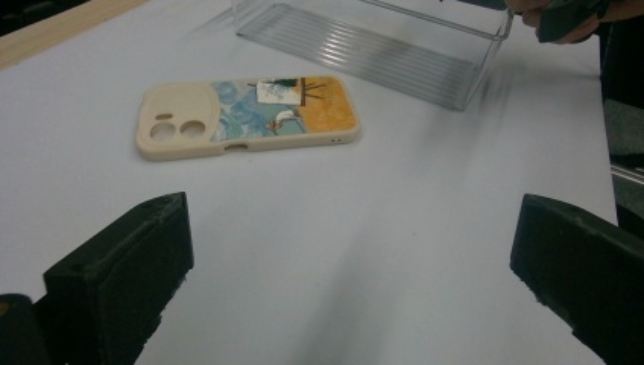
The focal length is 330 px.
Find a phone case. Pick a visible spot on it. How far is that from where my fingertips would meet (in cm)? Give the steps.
Where the fingertips would meet: pixel (350, 204), depth ≈ 11.4 cm
Phone case: pixel (216, 117), depth ≈ 25.8 cm
Forward = object depth − fingertip depth = 25.8 − 11.4 = 14.4 cm
Right of the fingertips ≈ -9.2 cm
Down from the fingertips ≈ -5.8 cm
Total distance = √(forward² + right² + down²) = √(14.4² + (-9.2)² + (-5.8)²) = 18.0 cm
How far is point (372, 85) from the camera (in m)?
0.316
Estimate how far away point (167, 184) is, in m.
0.227
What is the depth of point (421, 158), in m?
0.263
